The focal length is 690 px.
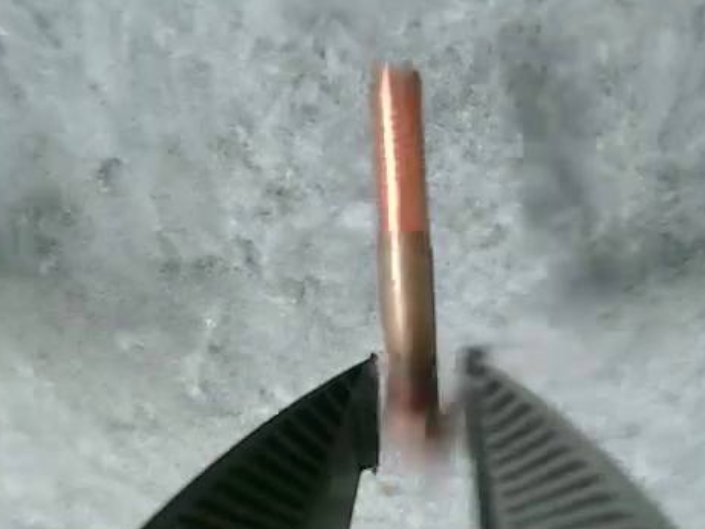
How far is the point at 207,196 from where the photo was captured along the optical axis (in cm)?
16.3

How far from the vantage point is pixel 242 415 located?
0.668 ft

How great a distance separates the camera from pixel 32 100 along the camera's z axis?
15.2 centimetres

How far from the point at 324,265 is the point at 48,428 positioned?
10.4cm

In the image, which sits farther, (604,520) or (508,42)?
(508,42)

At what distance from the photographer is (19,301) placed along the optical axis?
18.4 cm

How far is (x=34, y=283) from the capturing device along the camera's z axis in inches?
7.10

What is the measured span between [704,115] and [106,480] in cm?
19.9

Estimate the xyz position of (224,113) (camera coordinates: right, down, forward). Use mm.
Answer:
(-27, -32, 151)

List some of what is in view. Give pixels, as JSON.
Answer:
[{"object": "copper bolt", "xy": [404, 240]}]

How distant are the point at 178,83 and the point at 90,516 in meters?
0.157

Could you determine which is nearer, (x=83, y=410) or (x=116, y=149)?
(x=116, y=149)

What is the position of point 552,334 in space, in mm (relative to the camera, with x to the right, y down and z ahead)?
(53, 18, 179)

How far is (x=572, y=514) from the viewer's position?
0.082 meters

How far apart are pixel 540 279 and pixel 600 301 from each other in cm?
1.7

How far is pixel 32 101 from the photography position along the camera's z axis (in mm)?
152

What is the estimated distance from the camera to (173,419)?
0.206 metres
